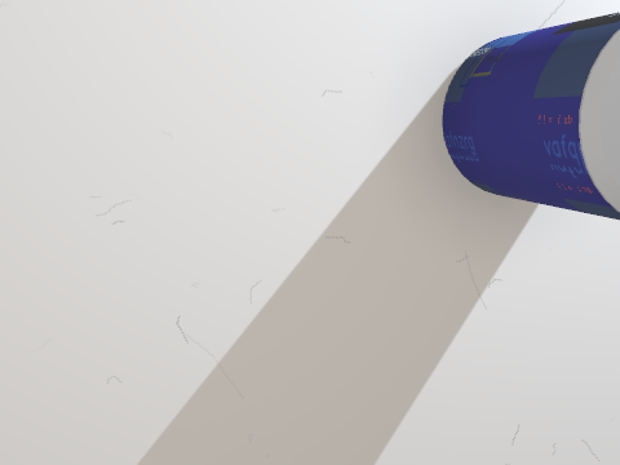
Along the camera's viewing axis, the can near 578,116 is 232 millimeters out.
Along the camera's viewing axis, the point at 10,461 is 306 millimeters out.
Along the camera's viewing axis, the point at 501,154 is 284 millimeters out.
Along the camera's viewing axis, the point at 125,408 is 316 millimeters out.
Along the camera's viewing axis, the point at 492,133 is 285 millimeters out.
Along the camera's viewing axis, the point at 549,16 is 338 millimeters out.
